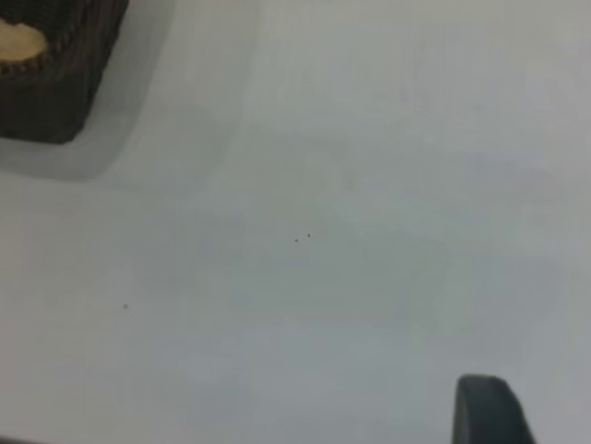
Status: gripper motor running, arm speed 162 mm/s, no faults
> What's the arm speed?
162 mm/s
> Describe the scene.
A mostly bare, pale surface fills the view, with a few tiny dark specks on it. A dark container holding something tan is partly visible at the top left. A dark, blurry gripper tip shows at the bottom right.
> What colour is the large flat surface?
White or pale grey
> From this vantage point, how far off is the basket at x=26, y=80? Give it in cm. Answer in a sentence.
The distance between the lens and the basket at x=26, y=80 is 40.8 centimetres.
> In this picture, how far from the camera is the spot at pixel x=75, y=174? Give it in cm. Answer in a sentence.
From the lens, the spot at pixel x=75, y=174 is about 49.4 centimetres away.
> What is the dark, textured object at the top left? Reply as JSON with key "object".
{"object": "basket"}
